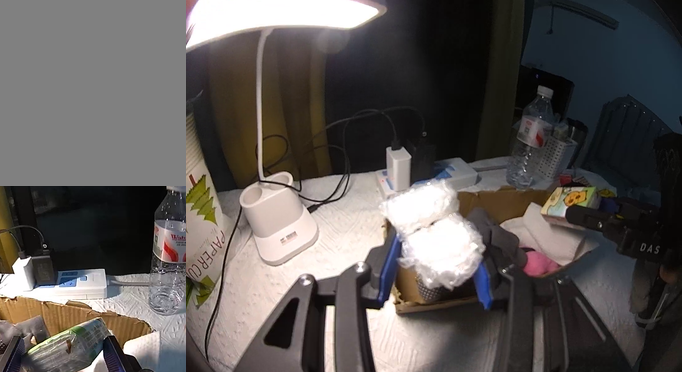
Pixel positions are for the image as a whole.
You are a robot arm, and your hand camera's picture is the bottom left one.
Find how much deeper the box at column 66, row 312 is than the green tissue pack at column 66, row 351 in this image. Measure in metres.
Answer: 0.135 meters.
Could you figure out which of pixel column 126, row 337 and pixel column 145, row 341 is farther away?
Answer: Pixel column 126, row 337.
Need depth of pixel column 77, row 342 from the camera. Measure in metres.
Answer: 0.098 meters.
depth of pixel column 26, row 196
Measure in metres.
Answer: 0.615 meters.
